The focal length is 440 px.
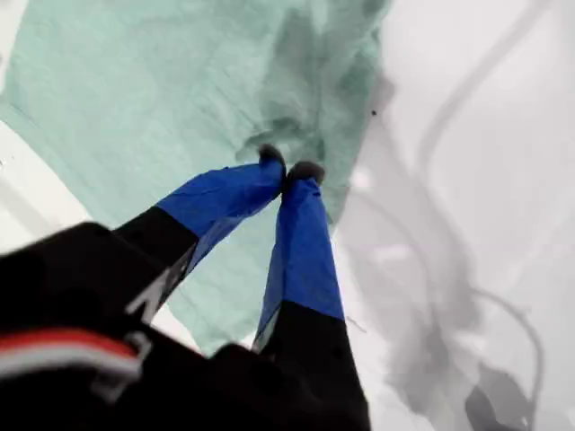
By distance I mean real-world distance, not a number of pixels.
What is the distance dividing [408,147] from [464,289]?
0.105 m

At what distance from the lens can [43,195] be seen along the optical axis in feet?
1.577

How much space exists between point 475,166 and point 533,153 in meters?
0.028

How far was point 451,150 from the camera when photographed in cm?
24.8

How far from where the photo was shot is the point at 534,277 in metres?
0.264

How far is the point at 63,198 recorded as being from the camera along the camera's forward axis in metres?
0.466

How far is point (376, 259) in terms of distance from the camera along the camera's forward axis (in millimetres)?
309

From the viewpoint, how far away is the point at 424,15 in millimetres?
224

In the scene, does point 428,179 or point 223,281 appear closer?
point 428,179

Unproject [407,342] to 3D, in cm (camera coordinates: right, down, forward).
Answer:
(9.0, 9.4, 32.6)

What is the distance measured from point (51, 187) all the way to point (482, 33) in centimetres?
42.9

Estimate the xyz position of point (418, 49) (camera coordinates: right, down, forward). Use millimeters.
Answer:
(70, -87, 232)

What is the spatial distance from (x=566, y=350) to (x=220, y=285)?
0.261 meters

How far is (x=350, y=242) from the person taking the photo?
314 mm

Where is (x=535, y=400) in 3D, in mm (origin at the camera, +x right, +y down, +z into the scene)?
(165, 122, 291)

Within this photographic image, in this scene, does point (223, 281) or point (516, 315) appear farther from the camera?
point (223, 281)

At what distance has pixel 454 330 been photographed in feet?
1.006

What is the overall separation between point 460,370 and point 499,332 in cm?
4.2

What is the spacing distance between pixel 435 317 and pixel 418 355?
0.115ft

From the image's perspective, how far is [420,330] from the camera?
1.048 feet
